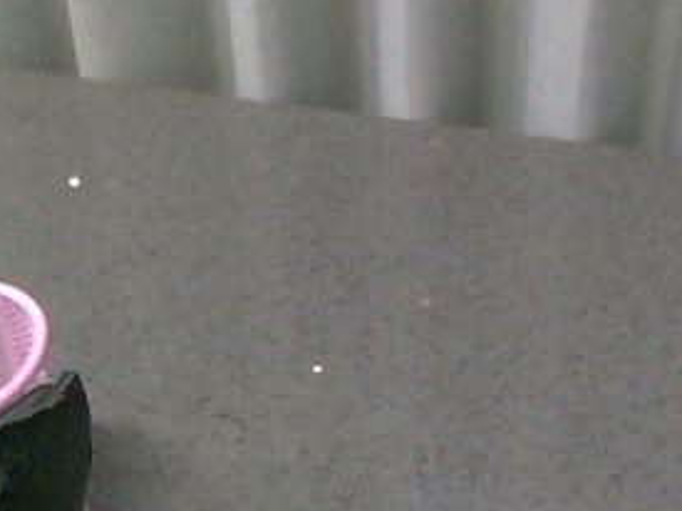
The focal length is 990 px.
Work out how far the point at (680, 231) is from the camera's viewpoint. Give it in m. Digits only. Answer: 0.574
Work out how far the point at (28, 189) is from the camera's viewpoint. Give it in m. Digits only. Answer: 0.642
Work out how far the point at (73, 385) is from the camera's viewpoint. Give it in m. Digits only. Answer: 0.102
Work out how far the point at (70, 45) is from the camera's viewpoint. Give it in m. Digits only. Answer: 0.828
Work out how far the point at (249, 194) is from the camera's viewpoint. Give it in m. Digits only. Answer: 0.626
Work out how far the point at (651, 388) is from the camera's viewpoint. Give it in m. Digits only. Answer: 0.462
